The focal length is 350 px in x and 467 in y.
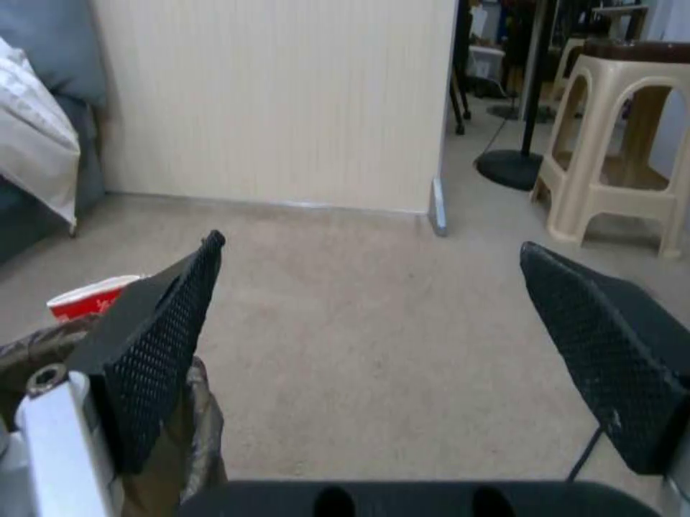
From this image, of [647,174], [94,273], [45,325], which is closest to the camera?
[45,325]

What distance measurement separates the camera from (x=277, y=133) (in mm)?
1149

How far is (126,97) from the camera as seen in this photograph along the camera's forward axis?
1138mm

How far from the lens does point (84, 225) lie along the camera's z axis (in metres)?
1.08

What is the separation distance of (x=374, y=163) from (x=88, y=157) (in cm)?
93.7

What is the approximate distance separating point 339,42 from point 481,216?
0.64m

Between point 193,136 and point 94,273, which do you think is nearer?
point 94,273

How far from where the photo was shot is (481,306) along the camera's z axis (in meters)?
0.83

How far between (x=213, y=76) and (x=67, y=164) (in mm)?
441

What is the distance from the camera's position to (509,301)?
33.62 inches

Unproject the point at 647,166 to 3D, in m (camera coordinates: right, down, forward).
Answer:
(1.026, -0.235, 1.189)

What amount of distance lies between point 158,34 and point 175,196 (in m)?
0.39

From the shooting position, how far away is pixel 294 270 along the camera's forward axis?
930 mm

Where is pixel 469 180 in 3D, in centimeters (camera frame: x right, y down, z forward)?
(52.2, -24.9, 149.1)

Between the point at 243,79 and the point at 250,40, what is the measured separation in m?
0.09

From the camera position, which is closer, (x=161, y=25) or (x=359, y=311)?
(x=359, y=311)

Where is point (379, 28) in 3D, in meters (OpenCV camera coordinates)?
(0.096, -0.506, 1.028)

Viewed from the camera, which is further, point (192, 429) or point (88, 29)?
point (88, 29)

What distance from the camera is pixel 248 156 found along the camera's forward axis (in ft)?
3.88

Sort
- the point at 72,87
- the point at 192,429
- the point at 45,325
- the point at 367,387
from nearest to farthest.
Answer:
the point at 192,429
the point at 367,387
the point at 45,325
the point at 72,87

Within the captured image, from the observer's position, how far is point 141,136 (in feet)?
3.87

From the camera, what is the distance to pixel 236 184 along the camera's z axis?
121.7 cm

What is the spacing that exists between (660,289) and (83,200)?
171.8 cm
